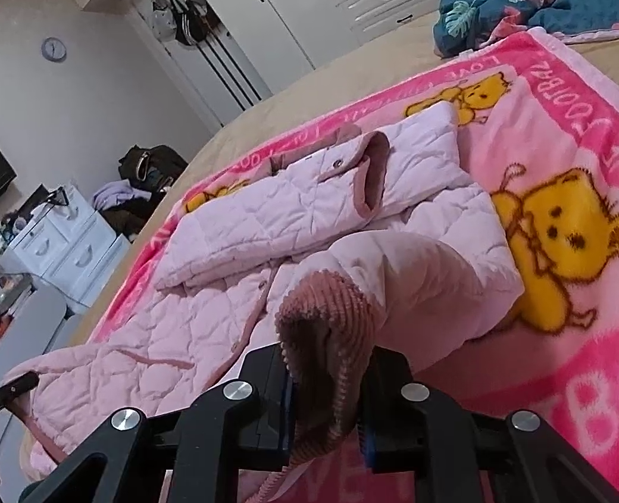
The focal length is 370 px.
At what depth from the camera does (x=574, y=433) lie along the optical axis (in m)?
0.15

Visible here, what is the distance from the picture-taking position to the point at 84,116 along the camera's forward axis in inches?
86.24

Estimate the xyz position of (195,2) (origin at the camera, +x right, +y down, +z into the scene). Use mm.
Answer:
(-1095, -2289, 2697)

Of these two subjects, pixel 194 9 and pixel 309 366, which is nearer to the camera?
pixel 309 366

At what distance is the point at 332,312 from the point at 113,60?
3471 millimetres

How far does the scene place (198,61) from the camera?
10.276ft

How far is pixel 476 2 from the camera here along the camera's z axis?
2.245 feet

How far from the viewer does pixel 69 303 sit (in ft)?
4.61

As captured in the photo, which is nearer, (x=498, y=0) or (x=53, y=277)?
(x=498, y=0)

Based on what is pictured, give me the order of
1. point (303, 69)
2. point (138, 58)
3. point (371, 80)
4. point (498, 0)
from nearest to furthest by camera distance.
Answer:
point (498, 0) → point (371, 80) → point (303, 69) → point (138, 58)

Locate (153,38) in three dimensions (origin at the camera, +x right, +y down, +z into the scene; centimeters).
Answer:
(-158.8, -208.7, 296.0)

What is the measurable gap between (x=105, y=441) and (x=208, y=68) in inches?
147.06

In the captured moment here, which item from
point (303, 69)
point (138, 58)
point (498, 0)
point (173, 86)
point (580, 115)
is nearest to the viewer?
point (580, 115)

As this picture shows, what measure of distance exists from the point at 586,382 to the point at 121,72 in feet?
11.43

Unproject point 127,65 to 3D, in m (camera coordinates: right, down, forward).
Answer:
(-1.687, -1.664, 2.719)

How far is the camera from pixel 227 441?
65mm

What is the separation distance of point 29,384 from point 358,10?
2771mm

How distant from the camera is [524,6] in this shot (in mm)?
623

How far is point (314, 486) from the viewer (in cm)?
24.1

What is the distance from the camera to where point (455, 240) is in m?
0.30

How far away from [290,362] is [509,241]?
288mm

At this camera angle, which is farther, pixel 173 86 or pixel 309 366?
pixel 173 86

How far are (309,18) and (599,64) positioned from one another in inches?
94.56
